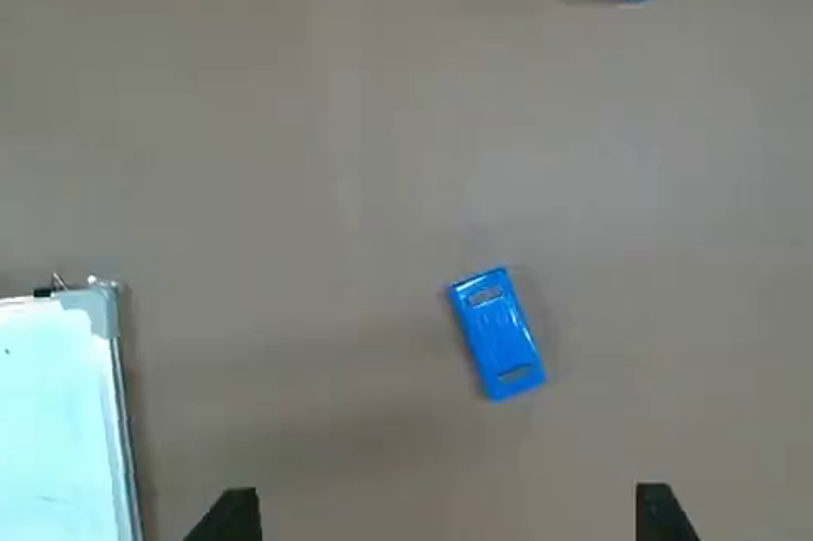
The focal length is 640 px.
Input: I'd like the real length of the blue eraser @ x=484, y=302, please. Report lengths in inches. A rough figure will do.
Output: ~4 in
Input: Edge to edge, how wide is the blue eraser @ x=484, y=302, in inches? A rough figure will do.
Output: ~2 in
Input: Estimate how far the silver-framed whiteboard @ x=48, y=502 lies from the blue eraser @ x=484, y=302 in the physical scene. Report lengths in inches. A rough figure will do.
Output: ~17 in
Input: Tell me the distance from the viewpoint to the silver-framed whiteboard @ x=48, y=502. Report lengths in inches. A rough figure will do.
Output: ~22 in
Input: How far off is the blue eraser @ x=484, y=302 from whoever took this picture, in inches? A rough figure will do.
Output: ~21 in
